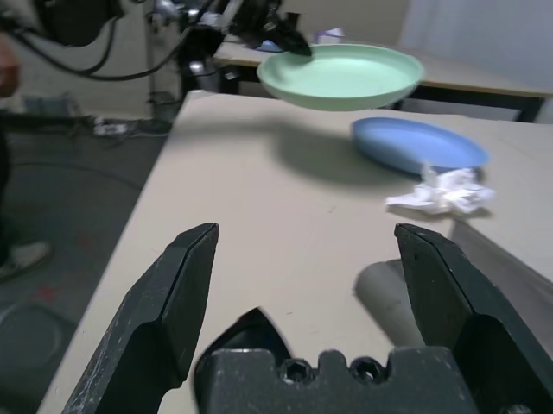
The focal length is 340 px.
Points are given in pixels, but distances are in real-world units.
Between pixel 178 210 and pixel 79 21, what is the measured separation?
212mm

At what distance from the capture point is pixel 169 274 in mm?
89

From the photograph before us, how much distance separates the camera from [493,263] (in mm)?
236

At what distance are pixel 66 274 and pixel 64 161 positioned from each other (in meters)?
0.898

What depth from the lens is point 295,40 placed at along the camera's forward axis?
1.490 feet

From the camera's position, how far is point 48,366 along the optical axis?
30.2 centimetres

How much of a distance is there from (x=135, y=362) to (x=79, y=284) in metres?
1.209

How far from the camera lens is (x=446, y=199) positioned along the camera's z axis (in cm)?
35.7

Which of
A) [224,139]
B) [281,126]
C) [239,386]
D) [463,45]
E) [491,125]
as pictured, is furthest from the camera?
[463,45]

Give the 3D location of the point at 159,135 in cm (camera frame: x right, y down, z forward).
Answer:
(-74.0, -43.9, 222.6)

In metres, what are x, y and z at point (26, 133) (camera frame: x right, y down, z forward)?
(-1.465, -0.412, 2.008)

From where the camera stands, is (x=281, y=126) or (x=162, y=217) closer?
(x=162, y=217)

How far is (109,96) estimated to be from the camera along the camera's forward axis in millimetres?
2259

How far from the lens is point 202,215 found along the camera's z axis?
0.985 ft

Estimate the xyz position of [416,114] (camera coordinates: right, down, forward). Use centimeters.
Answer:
(30.7, -19.0, 72.9)

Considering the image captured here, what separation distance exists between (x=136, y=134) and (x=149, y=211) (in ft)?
6.963

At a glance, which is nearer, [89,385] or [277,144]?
[89,385]

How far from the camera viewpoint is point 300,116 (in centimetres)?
59.4

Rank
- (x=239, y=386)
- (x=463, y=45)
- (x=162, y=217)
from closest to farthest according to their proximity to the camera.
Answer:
(x=239, y=386) < (x=162, y=217) < (x=463, y=45)

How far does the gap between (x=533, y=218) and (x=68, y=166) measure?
192.2 cm

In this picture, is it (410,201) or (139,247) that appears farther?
(410,201)

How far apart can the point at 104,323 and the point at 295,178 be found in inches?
9.85

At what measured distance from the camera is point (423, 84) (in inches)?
45.28
